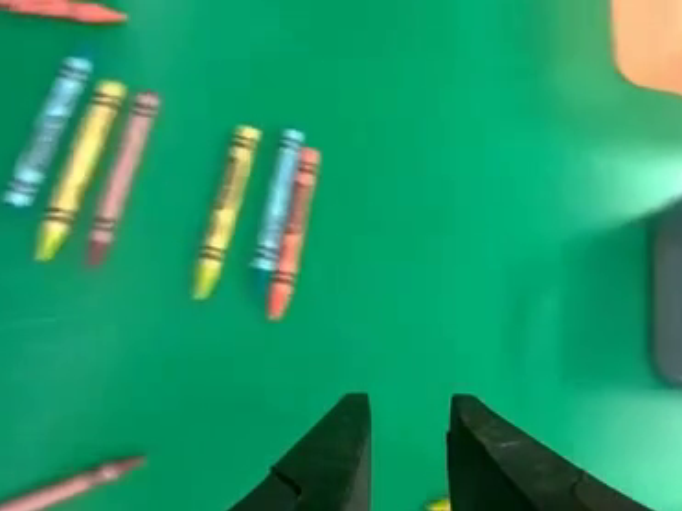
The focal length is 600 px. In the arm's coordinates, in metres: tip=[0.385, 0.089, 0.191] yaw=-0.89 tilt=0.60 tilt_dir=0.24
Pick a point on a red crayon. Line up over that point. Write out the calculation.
Red crayon: at (307, 157)
Going straight down, the gripper lands at: (275, 432)
Gap right in the picture ≈ 0.012 m
Gap up in the picture ≈ 0.142 m
Picture right, in the arm's axes = (cos(yaw), sin(yaw)) = (cos(-0.89), sin(-0.89)) = (0.629, -0.777)
Picture up, in the arm's axes = (-sin(yaw), cos(yaw)) = (0.777, 0.629)
Move = gap right × picture right + gap up × picture up = 0.012 × (0.629, -0.777) + 0.142 × (0.777, 0.629) = (0.118, 0.080) m
Target = tip + move = (0.385, 0.089) + (0.118, 0.080) = (0.503, 0.169) m
Length of the move = √(0.118² + 0.080²) = 0.143 m
Lined up already (within 0.02 m)? 0.143 ≥ 0.02, so no
